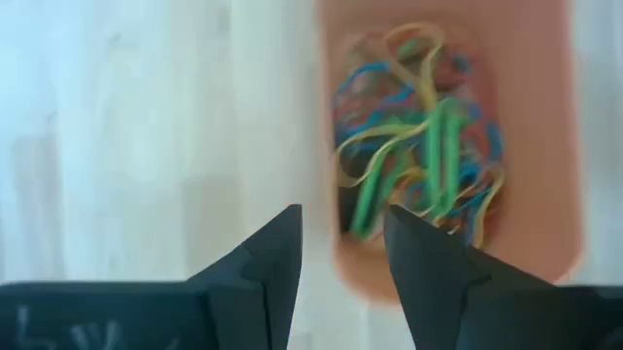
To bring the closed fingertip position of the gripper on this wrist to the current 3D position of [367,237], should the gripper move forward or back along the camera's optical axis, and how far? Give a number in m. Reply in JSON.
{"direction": "forward", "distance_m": 0.131}

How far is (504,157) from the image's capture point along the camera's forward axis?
222mm

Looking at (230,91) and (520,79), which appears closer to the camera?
(520,79)

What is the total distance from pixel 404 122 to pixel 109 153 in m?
0.23

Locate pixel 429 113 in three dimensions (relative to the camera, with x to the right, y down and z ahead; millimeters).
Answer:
(86, -44, 228)

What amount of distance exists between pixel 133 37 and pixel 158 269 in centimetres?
18.3

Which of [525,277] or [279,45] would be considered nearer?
[525,277]

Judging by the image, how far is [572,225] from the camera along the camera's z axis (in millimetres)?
177

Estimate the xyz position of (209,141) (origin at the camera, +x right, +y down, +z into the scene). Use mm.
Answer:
(-79, -26, 249)

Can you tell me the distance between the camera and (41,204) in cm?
24.3

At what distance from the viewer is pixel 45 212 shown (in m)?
0.24

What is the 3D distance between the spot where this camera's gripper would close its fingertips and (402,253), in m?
0.03

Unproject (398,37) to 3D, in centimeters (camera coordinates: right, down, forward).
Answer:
(6.8, -10.6, 24.3)

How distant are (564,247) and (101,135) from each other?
32.2 cm

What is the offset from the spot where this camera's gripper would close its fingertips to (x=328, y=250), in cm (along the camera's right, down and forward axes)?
(0.4, 4.2, 14.4)

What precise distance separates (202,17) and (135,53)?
59mm

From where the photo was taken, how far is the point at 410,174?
0.23 m

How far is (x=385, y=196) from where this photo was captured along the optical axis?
0.23m

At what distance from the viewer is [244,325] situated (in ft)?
0.17

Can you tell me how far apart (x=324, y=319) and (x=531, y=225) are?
163 mm

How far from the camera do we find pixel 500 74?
8.53 inches

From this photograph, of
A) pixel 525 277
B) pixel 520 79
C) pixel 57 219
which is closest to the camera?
pixel 525 277

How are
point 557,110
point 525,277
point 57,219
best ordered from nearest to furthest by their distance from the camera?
point 525,277, point 557,110, point 57,219

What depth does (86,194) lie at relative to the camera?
24.4cm

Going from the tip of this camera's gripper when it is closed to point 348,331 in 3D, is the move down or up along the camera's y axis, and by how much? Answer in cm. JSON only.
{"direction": "down", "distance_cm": 10.8}

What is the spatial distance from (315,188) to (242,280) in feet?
0.63
